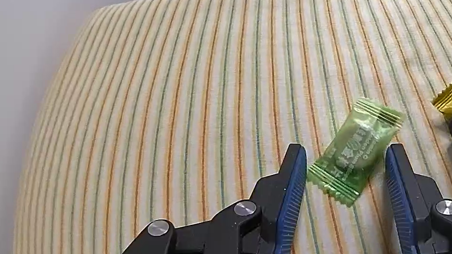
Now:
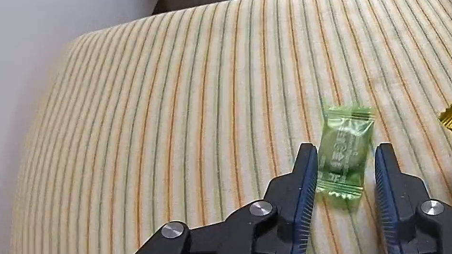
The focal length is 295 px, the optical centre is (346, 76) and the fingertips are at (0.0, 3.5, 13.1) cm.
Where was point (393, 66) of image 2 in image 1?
[426, 49]
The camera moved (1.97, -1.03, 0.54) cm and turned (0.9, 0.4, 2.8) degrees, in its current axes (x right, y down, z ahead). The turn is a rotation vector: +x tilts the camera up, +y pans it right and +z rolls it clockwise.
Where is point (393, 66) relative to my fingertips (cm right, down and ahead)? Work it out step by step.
Same point in image 1: (426, 49)
Lens distortion: too large to triangulate
Estimated depth ≈ 17.0 cm
Right of the camera = (x - centre x) · depth / focal length = (393 - 346) · 17.0 / 295 = 2.7 cm
Down from the camera = (y - centre y) · depth / focal length = (66 - 76) · 17.0 / 295 = -0.6 cm
Offset = (right, down, depth) - fingertips = (2.7, -0.6, 17.0) - (0.0, 3.5, 13.1) = (2.7, -4.1, 3.9) cm
Between the fingers? no
